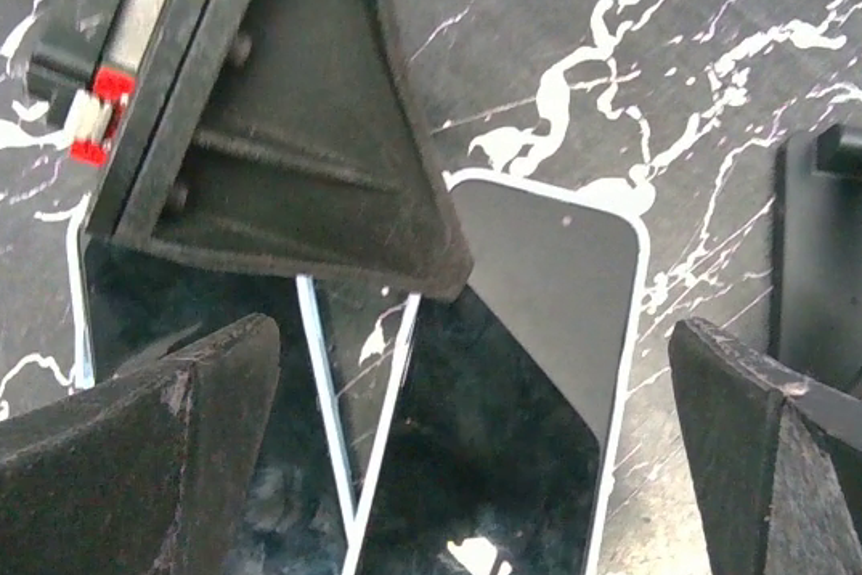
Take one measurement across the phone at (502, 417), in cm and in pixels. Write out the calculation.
Physical span ~ 7.8 cm
Edges: (388, 390), (615, 444)
Span in pixels = sqrt((615 - 388)**2 + (444 - 390)**2) = 233 px
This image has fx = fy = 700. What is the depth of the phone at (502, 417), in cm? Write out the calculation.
Distance from the camera = focal length * physical span / span in pixels = 700 * 7.8 / 233 = 23.4 cm
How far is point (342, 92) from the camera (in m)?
0.137
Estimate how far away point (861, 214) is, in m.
0.251
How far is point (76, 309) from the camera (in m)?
0.232
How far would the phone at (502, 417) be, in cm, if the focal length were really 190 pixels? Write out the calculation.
Distance from the camera = focal length * physical span / span in pixels = 190 * 7.8 / 233 = 6.4 cm
